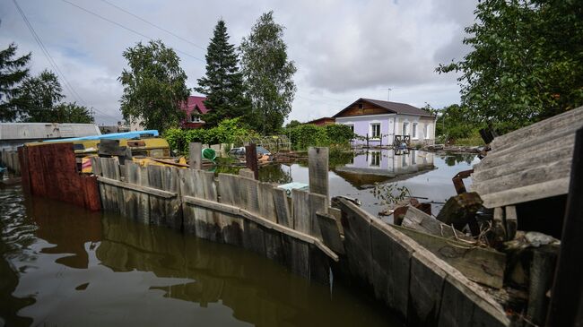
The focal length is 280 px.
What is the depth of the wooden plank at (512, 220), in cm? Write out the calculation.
Edges: (510, 205), (512, 238)
Real size ≈ 27.3 cm
Size in the image = √((512 - 510)² + (238 - 205)²) = 33 px
Distance = focal length × real size / size in the image = 280 × 27.3 / 33 = 231.6 cm
